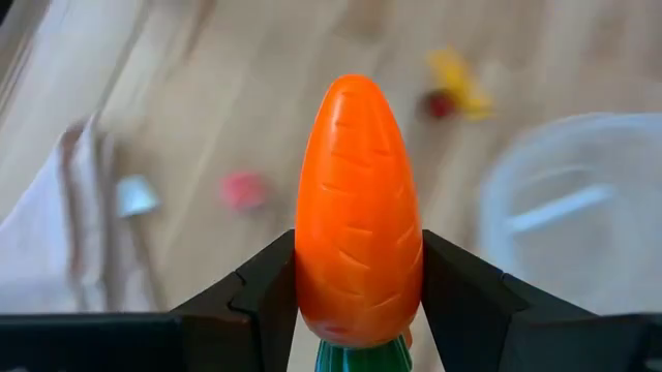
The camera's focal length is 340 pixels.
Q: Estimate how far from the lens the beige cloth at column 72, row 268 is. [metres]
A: I'd estimate 0.236m.
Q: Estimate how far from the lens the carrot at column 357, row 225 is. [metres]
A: I'd estimate 0.084m.
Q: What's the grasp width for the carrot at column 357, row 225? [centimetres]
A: Approximately 3.2cm.
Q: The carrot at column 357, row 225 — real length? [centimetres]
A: That's around 7.3cm.
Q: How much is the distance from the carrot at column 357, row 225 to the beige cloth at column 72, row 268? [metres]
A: Estimated: 0.250m.
